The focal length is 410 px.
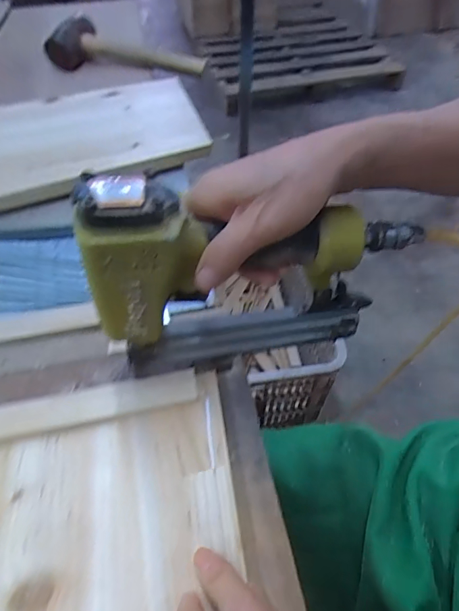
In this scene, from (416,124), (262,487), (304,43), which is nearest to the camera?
(416,124)

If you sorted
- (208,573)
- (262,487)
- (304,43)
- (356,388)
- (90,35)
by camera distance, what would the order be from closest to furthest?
(208,573) → (262,487) → (90,35) → (356,388) → (304,43)

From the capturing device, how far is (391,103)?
7.007 ft

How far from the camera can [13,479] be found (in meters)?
0.312

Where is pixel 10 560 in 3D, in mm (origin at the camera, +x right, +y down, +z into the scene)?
(-148, 173, 279)

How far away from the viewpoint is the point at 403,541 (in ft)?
1.113

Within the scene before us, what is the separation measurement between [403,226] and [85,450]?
30.2cm

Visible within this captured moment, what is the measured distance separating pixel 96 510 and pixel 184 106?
51.0 cm

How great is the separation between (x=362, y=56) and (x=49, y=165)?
7.042 ft

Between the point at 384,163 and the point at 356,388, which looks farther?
the point at 356,388

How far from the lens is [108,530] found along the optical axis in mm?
290

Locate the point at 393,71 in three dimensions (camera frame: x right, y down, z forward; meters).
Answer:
(0.785, -1.120, 1.968)

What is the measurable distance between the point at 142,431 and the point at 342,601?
0.242 metres

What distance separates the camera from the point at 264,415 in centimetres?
92.7

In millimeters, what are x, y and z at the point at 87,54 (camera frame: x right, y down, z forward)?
(-262, -463, 761)

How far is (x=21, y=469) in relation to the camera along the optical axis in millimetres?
316

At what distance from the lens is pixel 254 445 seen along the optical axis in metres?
0.330

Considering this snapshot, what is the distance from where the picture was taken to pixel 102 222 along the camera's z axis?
22.4 cm

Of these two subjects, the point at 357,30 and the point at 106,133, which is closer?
the point at 106,133

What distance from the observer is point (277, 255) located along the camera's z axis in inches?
11.35

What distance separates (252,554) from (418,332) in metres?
1.160

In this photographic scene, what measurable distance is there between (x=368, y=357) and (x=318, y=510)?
78.4 centimetres
